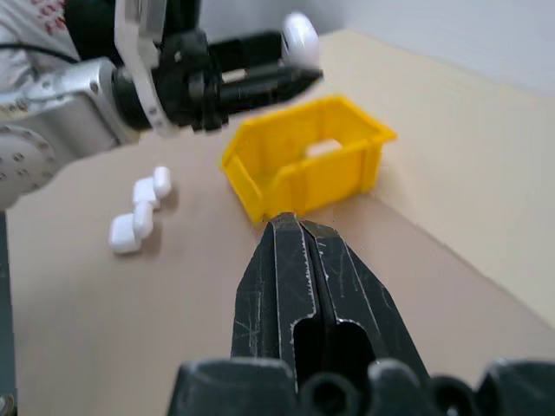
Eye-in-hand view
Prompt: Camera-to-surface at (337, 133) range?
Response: 44.9 centimetres.

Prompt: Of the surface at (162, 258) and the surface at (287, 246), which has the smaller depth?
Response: The surface at (287, 246).

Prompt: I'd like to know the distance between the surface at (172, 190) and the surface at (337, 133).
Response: 23.0 centimetres.

